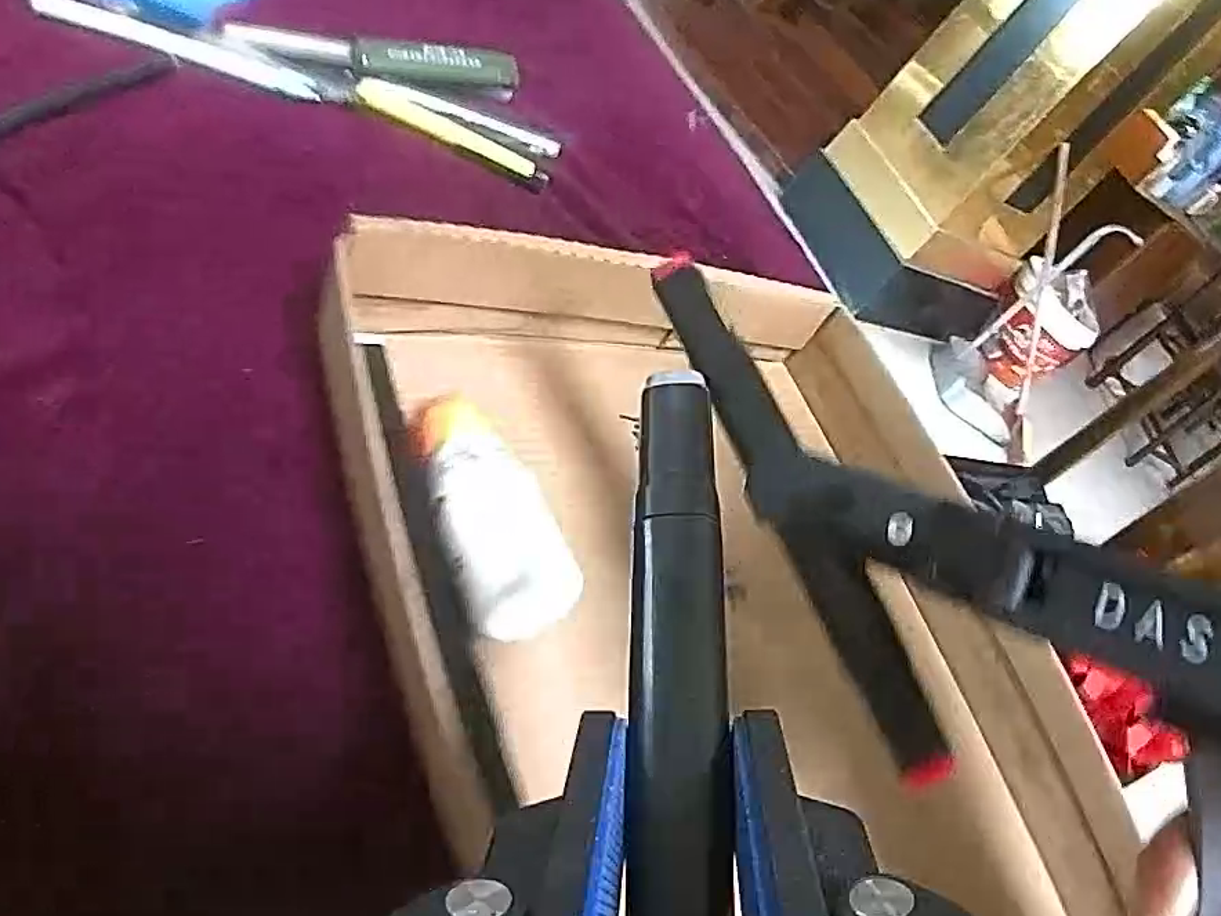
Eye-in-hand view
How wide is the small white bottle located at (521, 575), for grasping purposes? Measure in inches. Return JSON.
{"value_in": 1.0}

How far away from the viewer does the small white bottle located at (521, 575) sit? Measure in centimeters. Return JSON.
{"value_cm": 19.5}

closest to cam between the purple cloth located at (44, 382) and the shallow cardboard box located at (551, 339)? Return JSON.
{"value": "purple cloth"}

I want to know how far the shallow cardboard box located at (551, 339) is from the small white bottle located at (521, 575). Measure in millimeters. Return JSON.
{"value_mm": 108}

